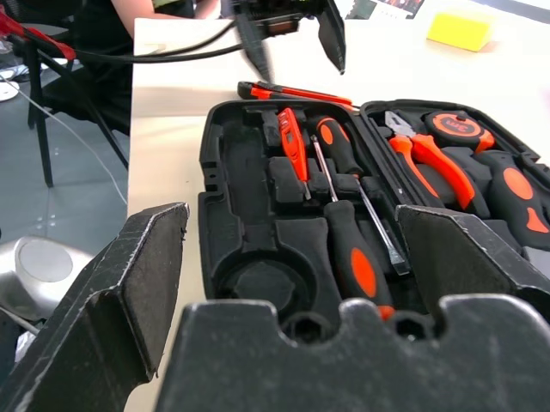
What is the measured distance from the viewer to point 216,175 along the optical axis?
0.796ft

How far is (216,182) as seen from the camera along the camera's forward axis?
23.7cm

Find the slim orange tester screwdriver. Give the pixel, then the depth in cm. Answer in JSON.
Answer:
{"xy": [292, 142], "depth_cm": 28.7}

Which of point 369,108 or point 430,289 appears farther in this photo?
point 369,108

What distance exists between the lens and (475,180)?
0.27m

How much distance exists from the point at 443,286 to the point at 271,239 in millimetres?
143

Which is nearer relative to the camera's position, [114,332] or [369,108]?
[114,332]

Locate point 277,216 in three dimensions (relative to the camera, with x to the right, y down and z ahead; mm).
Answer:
(4, 10, 243)

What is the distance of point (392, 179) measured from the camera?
254 millimetres

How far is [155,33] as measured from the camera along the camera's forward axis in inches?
21.25

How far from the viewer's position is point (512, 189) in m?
0.26

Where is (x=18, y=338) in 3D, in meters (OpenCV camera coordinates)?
(-0.219, 0.118, 0.291)

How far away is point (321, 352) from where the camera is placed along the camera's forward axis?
44 mm

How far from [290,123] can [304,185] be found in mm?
78

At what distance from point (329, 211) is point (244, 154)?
0.10 m

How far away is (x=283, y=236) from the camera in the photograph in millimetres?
210

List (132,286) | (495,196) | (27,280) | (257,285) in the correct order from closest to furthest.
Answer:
(132,286) → (257,285) → (495,196) → (27,280)

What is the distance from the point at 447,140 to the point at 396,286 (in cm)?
17.5
